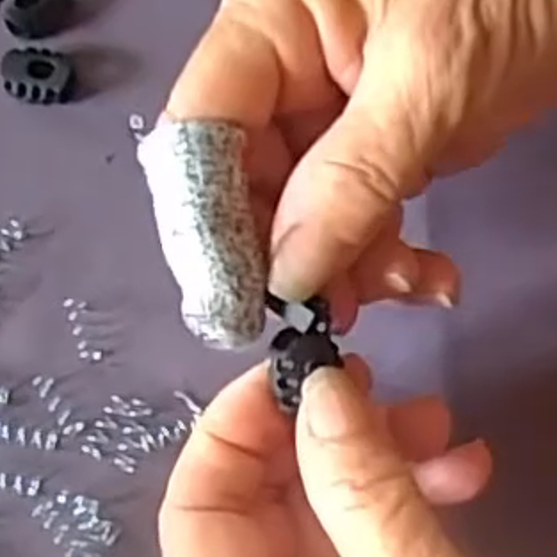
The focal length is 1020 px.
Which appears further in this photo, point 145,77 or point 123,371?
point 145,77

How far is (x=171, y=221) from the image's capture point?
0.214m

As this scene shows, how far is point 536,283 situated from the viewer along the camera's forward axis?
284mm

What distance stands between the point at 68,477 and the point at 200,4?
0.489 ft

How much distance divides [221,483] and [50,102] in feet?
0.447

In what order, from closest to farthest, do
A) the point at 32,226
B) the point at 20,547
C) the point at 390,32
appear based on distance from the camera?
the point at 390,32, the point at 20,547, the point at 32,226

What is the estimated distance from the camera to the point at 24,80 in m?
0.297

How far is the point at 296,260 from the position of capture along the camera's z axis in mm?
216

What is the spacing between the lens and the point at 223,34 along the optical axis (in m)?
0.218

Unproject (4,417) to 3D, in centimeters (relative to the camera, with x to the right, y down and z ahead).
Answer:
(-7.3, 3.7, 26.8)

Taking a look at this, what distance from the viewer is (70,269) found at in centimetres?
28.5

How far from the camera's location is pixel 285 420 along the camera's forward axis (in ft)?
0.754

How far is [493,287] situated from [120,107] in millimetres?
121

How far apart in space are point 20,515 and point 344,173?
127 mm

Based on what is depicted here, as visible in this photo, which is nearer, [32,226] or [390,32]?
[390,32]

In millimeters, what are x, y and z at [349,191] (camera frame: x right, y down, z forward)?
(15, -18, 211)

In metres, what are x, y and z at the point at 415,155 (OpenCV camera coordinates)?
(0.028, -0.025, 0.213)

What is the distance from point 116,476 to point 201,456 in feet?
0.164

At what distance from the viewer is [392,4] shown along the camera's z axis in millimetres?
216

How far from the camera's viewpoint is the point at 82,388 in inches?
10.71

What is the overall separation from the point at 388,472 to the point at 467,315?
0.260 ft

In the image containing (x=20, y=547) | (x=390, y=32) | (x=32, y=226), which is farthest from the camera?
(x=32, y=226)

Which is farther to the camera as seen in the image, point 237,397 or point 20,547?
point 20,547
